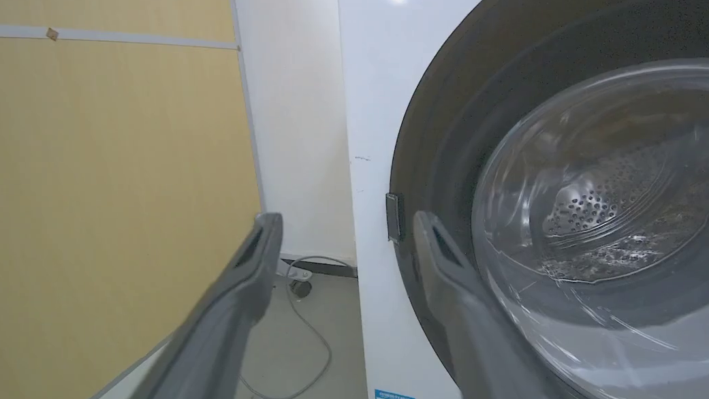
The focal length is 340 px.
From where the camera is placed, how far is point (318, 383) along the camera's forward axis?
74.8cm

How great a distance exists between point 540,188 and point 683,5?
21.5 cm

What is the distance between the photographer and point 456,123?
0.347 m

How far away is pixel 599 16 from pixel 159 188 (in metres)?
0.825

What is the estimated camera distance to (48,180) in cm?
54.7

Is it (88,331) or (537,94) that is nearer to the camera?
(537,94)

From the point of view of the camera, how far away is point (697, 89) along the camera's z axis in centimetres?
29.9

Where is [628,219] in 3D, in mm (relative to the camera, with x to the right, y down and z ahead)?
(330, 24, 391)

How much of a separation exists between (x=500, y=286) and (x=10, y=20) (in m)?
0.800

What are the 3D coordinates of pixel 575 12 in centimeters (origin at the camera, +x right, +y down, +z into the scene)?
(18.6, -15.8, 27.5)

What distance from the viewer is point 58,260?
58.2cm

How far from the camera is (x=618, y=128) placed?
0.351m

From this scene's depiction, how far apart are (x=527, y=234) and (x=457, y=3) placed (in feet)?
0.945

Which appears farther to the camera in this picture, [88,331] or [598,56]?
[88,331]

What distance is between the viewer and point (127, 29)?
63.1 centimetres

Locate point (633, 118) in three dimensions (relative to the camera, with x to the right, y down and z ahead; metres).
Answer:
(0.293, -0.086, 0.340)

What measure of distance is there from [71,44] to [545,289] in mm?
833

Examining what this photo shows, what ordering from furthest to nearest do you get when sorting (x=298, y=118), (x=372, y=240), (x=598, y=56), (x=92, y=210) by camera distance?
(x=298, y=118) → (x=92, y=210) → (x=372, y=240) → (x=598, y=56)

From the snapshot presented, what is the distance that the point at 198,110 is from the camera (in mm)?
832

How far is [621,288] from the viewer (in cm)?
40.4

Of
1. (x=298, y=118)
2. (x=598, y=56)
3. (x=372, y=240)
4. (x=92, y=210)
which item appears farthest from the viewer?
(x=298, y=118)

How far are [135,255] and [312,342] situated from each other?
47.5 centimetres
